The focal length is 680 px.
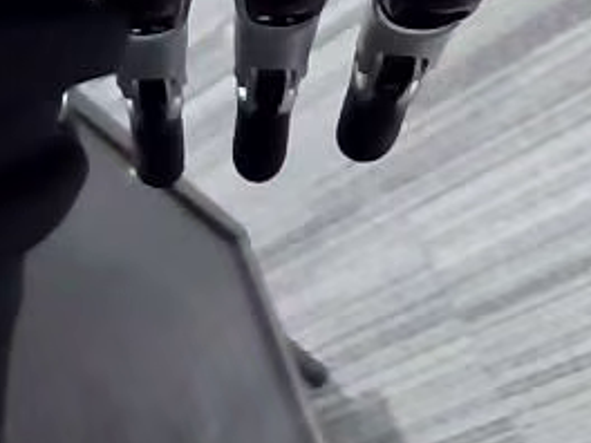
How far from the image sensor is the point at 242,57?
0.151m

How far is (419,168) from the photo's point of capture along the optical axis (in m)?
0.711

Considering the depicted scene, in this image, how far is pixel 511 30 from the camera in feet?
2.428

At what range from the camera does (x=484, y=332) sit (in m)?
0.631

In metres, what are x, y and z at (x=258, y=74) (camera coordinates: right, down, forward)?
(-0.009, -0.032, 0.154)

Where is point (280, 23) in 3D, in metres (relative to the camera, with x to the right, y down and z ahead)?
(-0.003, -0.037, 0.134)

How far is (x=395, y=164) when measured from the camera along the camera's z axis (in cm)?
72.4

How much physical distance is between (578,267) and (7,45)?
0.637 meters

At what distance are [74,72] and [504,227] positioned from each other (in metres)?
0.642

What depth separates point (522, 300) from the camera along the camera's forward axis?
632 millimetres

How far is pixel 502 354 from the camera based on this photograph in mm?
620

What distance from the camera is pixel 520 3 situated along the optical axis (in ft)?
2.457

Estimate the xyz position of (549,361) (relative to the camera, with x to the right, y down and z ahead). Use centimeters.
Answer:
(20.7, 11.8, 60.4)

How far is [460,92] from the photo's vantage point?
2.399 ft
